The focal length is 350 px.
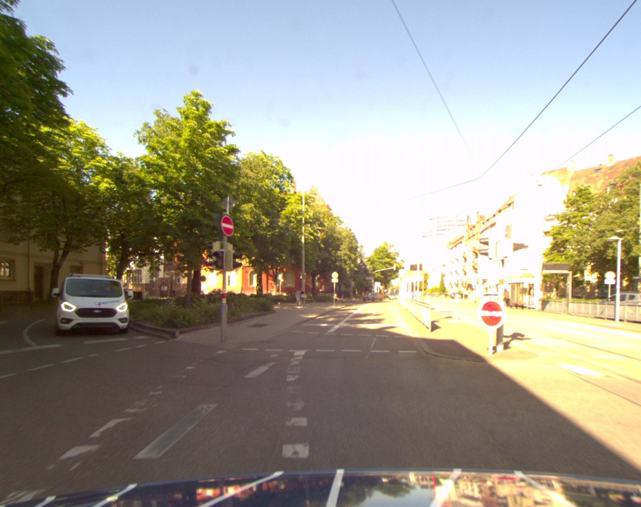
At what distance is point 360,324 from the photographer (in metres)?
17.4

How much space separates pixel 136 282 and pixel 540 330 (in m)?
72.3

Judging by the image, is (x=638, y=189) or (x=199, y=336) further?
(x=638, y=189)

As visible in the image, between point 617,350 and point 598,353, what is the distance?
1219 millimetres

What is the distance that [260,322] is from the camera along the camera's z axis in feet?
54.2

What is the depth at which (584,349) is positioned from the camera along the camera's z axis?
988 centimetres

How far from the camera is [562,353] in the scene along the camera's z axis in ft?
29.6

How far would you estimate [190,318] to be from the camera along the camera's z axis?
1267cm

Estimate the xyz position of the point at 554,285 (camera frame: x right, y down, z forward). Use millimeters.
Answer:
(37004, 5004, 52079)

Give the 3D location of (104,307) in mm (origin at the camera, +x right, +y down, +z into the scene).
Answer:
(-6914, 1793, 11502)

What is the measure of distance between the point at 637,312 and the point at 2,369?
22094 millimetres

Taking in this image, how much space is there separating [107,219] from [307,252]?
17.4m

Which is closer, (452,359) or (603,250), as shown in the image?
(452,359)

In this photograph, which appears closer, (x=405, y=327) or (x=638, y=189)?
(x=405, y=327)

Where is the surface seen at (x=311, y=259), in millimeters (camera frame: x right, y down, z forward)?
(-784, 815, 38045)

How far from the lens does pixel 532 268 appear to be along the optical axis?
54429 millimetres

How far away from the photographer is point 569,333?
1391 centimetres

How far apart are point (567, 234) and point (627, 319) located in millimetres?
25929

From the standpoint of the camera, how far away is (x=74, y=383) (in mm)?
6244

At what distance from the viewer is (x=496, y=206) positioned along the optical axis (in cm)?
7757

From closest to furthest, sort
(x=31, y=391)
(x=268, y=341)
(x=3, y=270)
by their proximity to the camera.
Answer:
(x=31, y=391)
(x=268, y=341)
(x=3, y=270)

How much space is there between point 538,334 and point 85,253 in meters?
39.4

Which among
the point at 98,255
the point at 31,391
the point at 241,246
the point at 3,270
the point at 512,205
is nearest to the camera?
the point at 31,391
